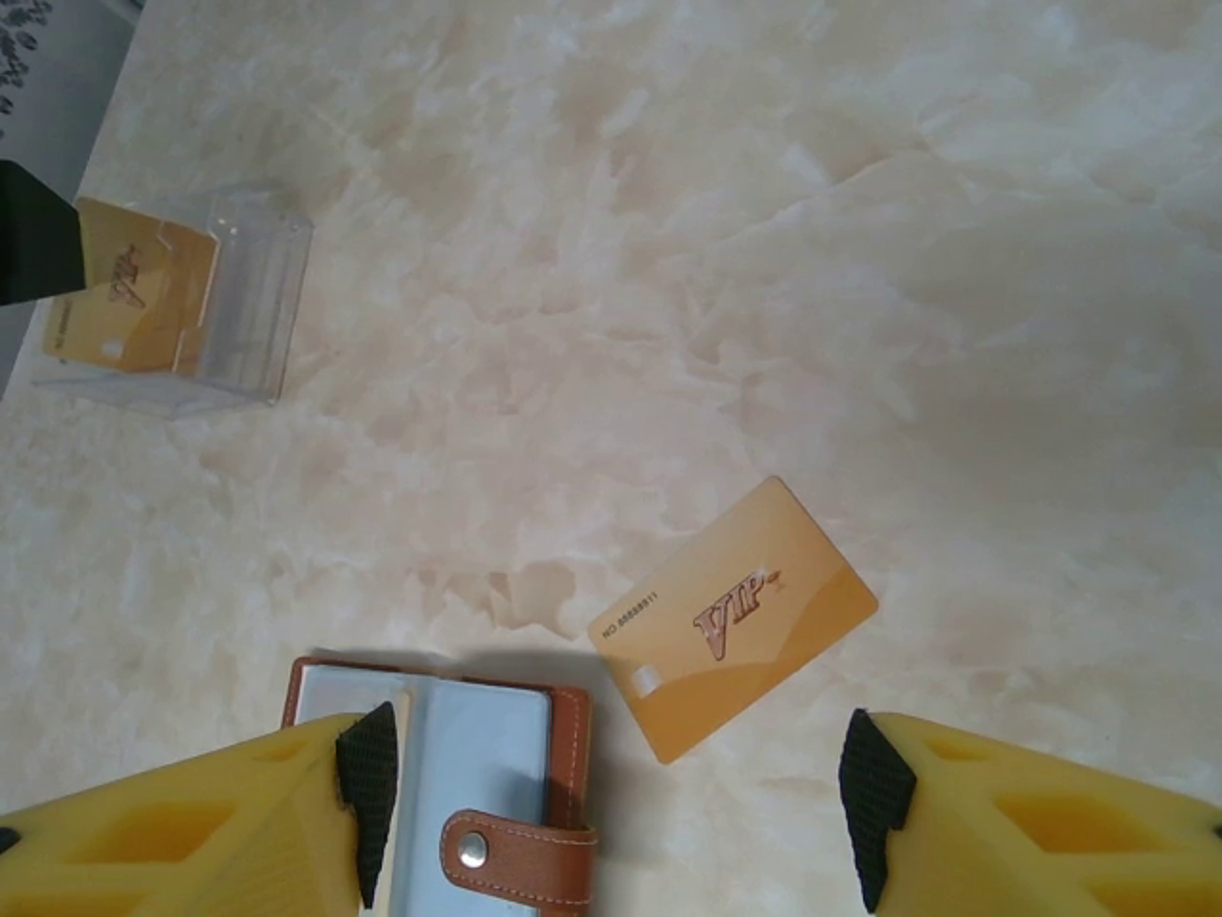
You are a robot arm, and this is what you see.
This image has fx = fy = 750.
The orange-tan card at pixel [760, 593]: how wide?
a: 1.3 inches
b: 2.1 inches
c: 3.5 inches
b
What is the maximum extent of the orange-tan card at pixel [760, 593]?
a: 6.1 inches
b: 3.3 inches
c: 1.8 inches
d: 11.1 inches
b
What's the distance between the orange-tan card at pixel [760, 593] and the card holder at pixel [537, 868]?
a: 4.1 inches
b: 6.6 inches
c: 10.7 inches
a
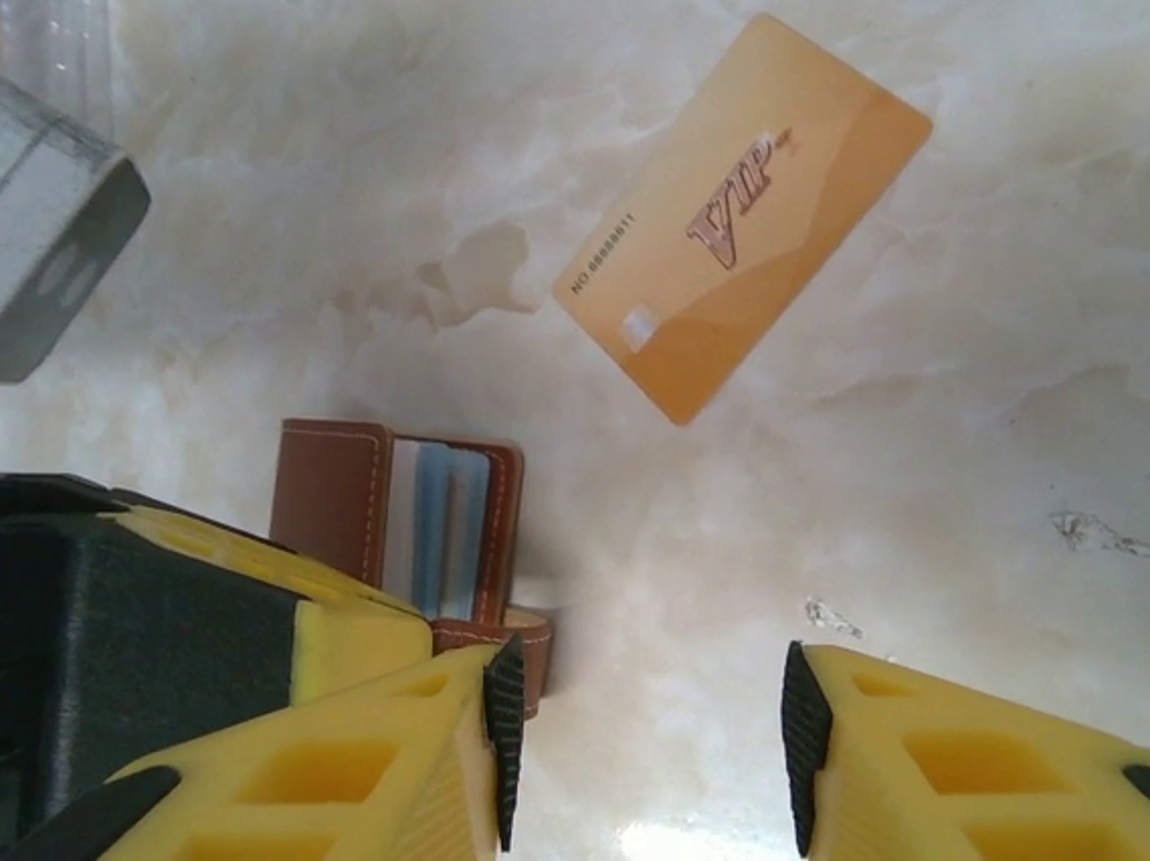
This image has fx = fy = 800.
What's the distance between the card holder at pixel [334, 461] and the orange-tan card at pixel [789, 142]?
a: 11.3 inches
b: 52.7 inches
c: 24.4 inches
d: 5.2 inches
d
